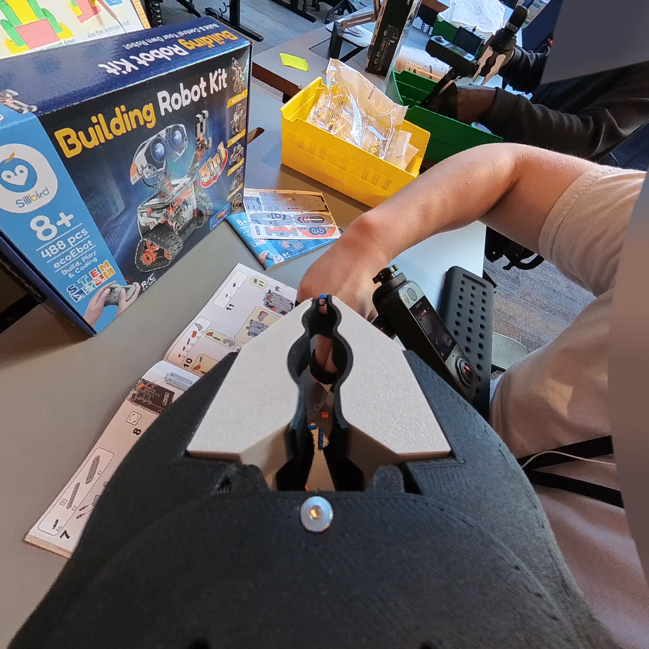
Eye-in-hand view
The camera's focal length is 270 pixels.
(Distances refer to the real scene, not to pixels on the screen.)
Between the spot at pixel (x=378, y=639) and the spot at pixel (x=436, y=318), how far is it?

Approx. 23.0 centimeters

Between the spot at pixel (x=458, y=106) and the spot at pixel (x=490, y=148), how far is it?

Approx. 47.8 centimeters

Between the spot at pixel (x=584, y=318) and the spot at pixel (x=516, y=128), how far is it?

Approx. 64.3 centimeters

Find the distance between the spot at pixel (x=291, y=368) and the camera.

Approx. 9.0 centimeters

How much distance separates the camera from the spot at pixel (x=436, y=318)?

Approx. 24.3 centimeters

